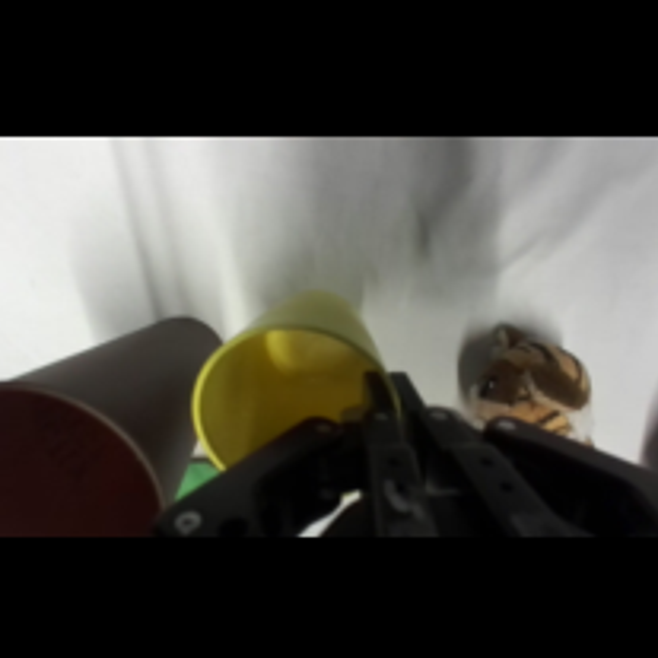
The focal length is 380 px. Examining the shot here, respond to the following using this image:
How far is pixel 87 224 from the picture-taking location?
0.771ft

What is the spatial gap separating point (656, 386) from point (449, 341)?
0.13m

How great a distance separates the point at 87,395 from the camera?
0.13 m

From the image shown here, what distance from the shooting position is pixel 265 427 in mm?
176

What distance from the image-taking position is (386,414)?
0.11 meters

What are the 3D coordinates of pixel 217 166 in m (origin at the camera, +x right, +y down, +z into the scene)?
(-0.063, -0.092, 0.220)

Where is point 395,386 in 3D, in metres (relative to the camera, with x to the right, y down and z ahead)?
(0.024, 0.021, 0.139)

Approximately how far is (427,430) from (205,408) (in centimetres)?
8.2

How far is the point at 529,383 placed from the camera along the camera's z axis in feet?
0.63

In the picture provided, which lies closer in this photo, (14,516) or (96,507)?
(14,516)

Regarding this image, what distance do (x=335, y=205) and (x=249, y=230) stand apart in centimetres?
5.3

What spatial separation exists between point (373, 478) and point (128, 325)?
0.736ft

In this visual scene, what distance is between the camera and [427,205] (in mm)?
217

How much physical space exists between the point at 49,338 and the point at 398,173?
9.91 inches

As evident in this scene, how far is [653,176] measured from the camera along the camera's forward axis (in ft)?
0.67

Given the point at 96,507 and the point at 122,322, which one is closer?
the point at 96,507

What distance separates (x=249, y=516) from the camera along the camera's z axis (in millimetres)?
80

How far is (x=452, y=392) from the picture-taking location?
248mm

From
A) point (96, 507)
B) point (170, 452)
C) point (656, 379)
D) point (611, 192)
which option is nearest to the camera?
point (170, 452)

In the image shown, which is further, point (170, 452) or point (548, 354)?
point (548, 354)

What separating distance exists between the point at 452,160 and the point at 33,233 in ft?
0.83

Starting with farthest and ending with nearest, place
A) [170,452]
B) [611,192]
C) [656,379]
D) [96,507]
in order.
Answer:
[656,379] > [611,192] > [96,507] > [170,452]

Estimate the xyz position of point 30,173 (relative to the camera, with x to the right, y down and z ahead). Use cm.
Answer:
(-17.7, -9.3, 22.8)
